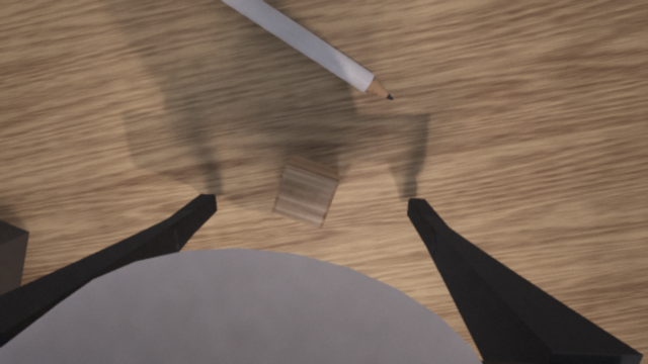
[INFO] the point at x=179, y=13 depth: 12.0 cm.
[INFO] nearer of the point at x=585, y=305 and the pen near x=309, y=44: The pen near x=309, y=44.
[INFO] camera-to-block near x=306, y=191 distance: 11.9 cm.
[INFO] distance from camera to the point at x=164, y=197: 14.6 cm.
